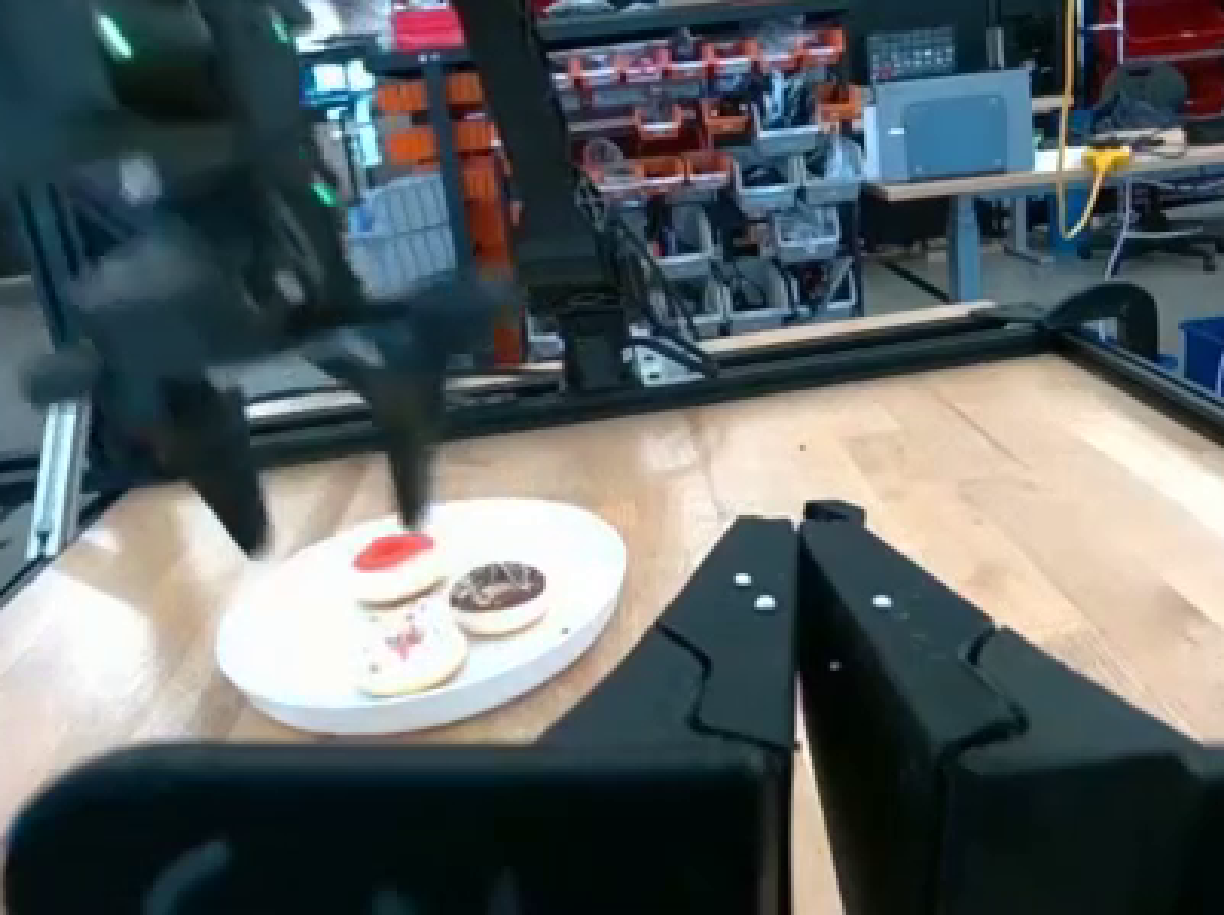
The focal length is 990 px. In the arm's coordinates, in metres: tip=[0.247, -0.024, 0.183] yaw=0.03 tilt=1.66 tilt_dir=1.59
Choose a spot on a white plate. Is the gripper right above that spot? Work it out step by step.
White plate: at (294, 623)
Spot straight below the gripper: below the image
Offset right in the image ≈ -0.231 m
Offset up in the image ≈ 0.330 m
Image right, in the arm's axes = (cos(yaw), sin(yaw)) = (cos(0.03), sin(0.03)) = (1.000, 0.030)
Image up, in the arm's axes = (-sin(yaw), cos(yaw)) = (-0.030, 1.000)
Move = offset right × image right + offset up × image up = -0.231 × (1.000, 0.030) + 0.330 × (-0.030, 1.000) = (-0.241, 0.323) m
New position = tip + move = (0.247, -0.024) + (-0.241, 0.323) = (0.006, 0.299) m
Length of the move = √((-0.241)² + 0.323²) = 0.403 m
Lined up (within 0.02 m)? 0.403 ≥ 0.02, so no
